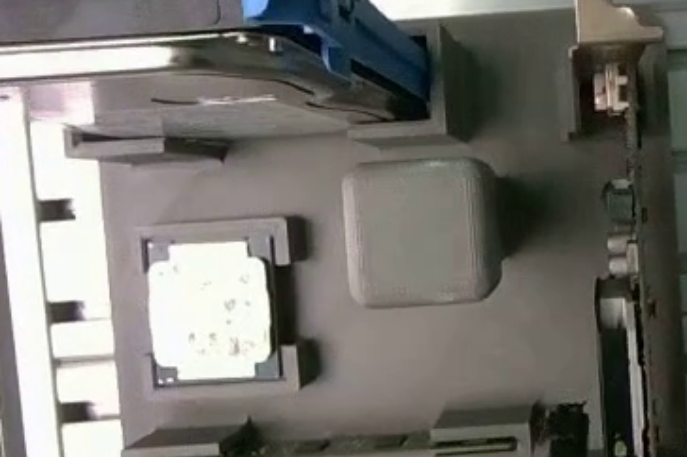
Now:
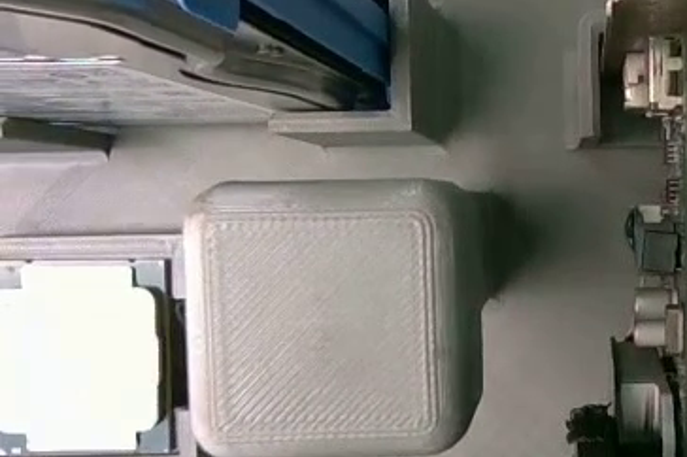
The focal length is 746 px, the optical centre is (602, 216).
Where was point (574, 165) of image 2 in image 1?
[567, 152]
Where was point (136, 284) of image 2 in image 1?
[250, 255]
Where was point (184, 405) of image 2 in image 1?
[289, 342]
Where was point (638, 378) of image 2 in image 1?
[612, 295]
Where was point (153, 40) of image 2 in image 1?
[301, 85]
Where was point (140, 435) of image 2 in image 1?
[257, 365]
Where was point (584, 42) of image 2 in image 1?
[566, 63]
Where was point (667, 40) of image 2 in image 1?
[616, 65]
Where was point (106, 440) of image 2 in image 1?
[233, 370]
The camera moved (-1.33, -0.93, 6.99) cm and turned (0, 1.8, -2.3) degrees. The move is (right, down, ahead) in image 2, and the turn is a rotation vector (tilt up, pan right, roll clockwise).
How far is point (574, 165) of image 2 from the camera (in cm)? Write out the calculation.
Match in image 1: (567, 152)
Lens distortion: small
With the camera's turn undone = (567, 152) rotated by (0, -1.8, 2.3) degrees = (546, 150)
Shift in x = 546 - 574 = -28 px
Pixels from centre = 546 - 602 = -56 px
Depth = (focal length · move right - pixels from centre · move ahead) / shift = (746 · (-1.33) - (-56) · 6.99) / (-28) = (-992.18 - (-391.44)) / (-28) = -600.74 / (-28) = 21.5 cm
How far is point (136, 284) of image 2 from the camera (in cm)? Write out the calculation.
Match in image 1: (250, 255)
Lens distortion: small
With the camera's turn undone = (250, 255) rotated by (0, -1.8, 2.3) degrees = (220, 241)
Shift in x = 220 - 136 = 84 px
Pixels from centre = 220 - 602 = -382 px
Depth = (focal length · move right - pixels from centre · move ahead) / shift = (746 · (-1.33) - (-382) · 6.99) / 84 = (-992.18 - (-2670.18)) / 84 = 1678 / 84 = 20.0 cm
